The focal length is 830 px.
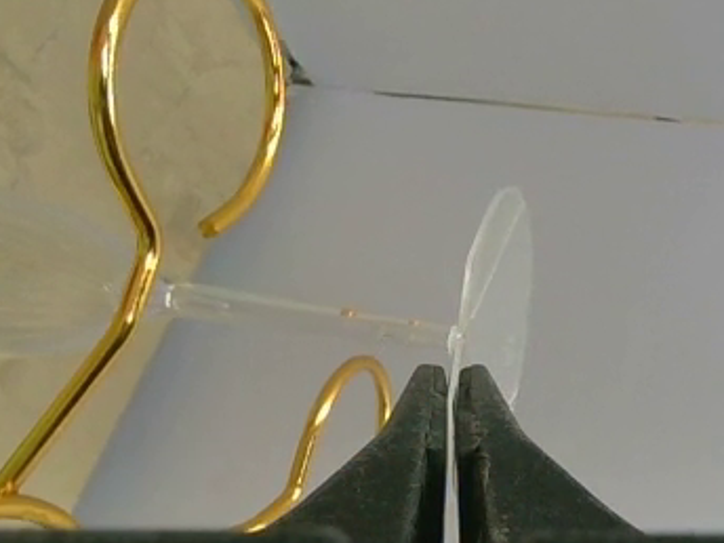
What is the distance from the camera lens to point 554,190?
60.5 cm

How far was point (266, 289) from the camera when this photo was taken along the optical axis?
0.646 m

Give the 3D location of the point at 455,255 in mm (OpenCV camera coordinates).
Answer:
(70, -11, 606)

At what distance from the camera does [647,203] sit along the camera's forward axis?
1.880 feet

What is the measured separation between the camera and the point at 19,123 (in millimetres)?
475

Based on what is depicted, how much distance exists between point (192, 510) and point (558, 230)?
1.051 ft

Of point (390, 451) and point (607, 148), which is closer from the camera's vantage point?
point (390, 451)

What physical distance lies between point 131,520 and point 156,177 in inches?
9.23

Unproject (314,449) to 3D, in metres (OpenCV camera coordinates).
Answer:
(-0.030, 0.117, 0.548)

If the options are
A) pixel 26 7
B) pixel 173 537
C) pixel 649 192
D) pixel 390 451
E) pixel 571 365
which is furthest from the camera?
pixel 649 192

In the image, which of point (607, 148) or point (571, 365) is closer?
point (571, 365)

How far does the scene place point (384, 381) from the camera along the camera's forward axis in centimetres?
57.0

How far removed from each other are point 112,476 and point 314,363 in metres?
0.160

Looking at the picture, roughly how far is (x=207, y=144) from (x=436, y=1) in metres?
0.194

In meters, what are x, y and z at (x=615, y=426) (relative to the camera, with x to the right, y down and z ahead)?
(0.159, 0.097, 0.503)

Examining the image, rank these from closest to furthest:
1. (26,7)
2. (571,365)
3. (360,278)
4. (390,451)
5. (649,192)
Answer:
(390,451)
(26,7)
(571,365)
(649,192)
(360,278)

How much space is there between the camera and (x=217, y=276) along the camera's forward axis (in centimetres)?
66.3

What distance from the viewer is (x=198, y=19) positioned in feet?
1.916

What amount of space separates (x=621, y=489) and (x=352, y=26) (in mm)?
396

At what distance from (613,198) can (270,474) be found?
30.9 cm

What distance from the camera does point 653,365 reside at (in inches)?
20.23

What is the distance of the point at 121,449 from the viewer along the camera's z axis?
1.977 feet

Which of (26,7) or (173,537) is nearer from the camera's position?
(173,537)
